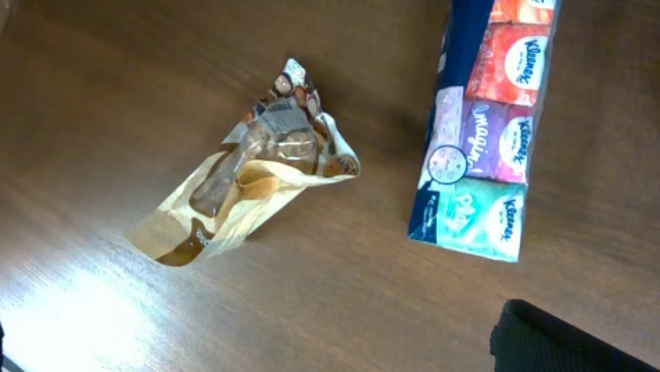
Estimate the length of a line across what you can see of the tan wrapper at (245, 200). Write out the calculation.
True span ≈ 17.2 cm
Opposite edges: (185, 265), (326, 114)
Span in the image = sqrt((326 - 185)^2 + (265 - 114)^2) = 207 px
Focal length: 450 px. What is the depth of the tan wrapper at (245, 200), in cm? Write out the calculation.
Distance from the camera = focal length * true span / span in the image = 450 * 17.2 / 207 = 37.4 cm
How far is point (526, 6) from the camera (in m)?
0.302
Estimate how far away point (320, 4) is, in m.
0.413
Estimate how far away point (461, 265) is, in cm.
36.2
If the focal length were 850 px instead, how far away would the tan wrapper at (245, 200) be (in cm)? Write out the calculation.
Distance from the camera = focal length * true span / span in the image = 850 * 17.2 / 207 = 70.6 cm
